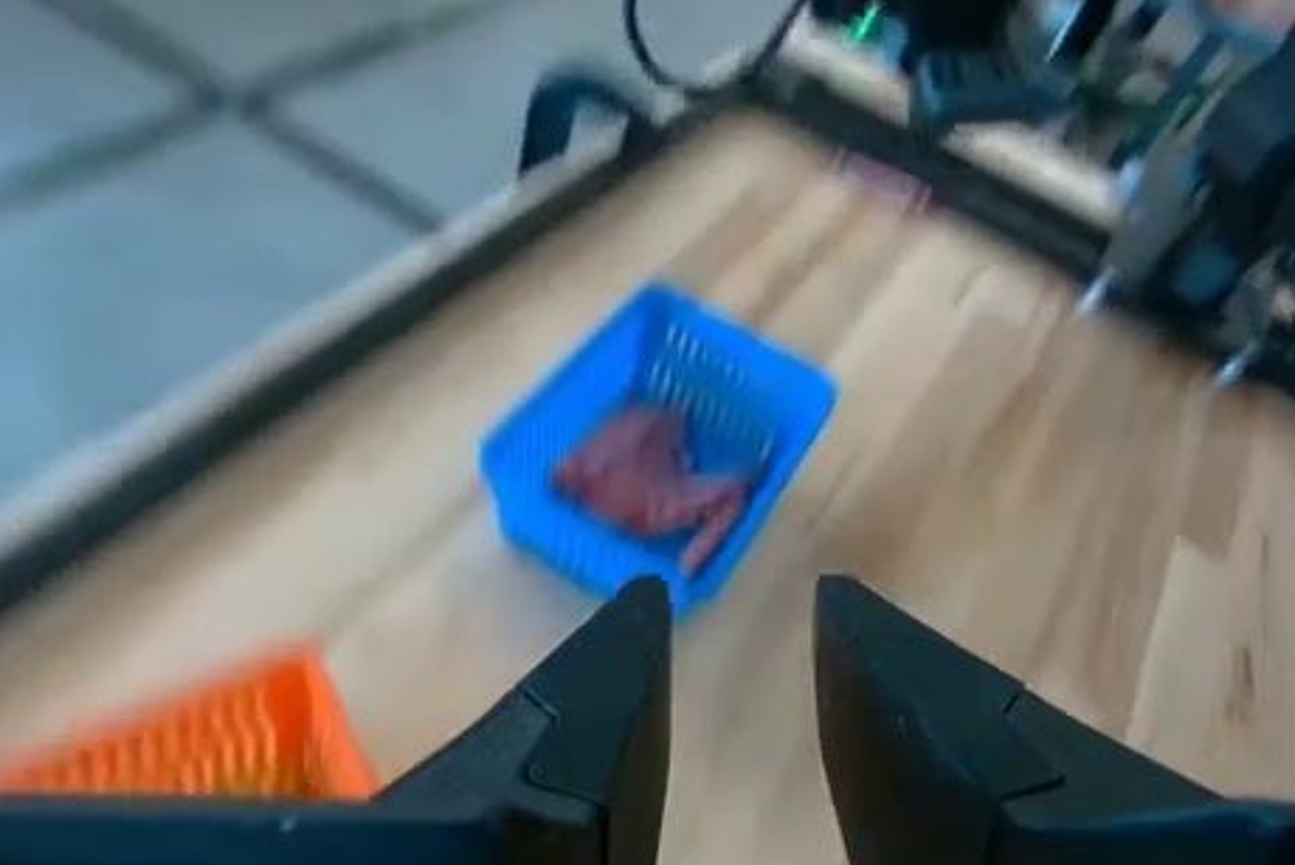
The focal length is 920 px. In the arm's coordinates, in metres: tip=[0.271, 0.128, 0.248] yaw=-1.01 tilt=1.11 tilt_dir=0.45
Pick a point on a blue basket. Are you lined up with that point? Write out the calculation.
Blue basket: at (662, 471)
Spot straight below the gripper: below the picture
Gap right in the picture ≈ 0.038 m
Gap up in the picture ≈ 0.247 m
Picture right, in the arm's axes = (cos(yaw), sin(yaw)) = (cos(-1.01), sin(-1.01)) = (0.532, -0.847)
Picture up, in the arm's axes = (-sin(yaw), cos(yaw)) = (0.847, 0.532)
Move = gap right · picture right + gap up · picture up = 0.038 · (0.532, -0.847) + 0.247 · (0.847, 0.532) = (0.229, 0.099) m
Target = tip + move = (0.271, 0.128) + (0.229, 0.099) = (0.500, 0.227) m
Distance to move = √(0.229² + 0.099²) = 0.249 m
Lined up (within 0.02 m)? 0.249 ≥ 0.02, so no
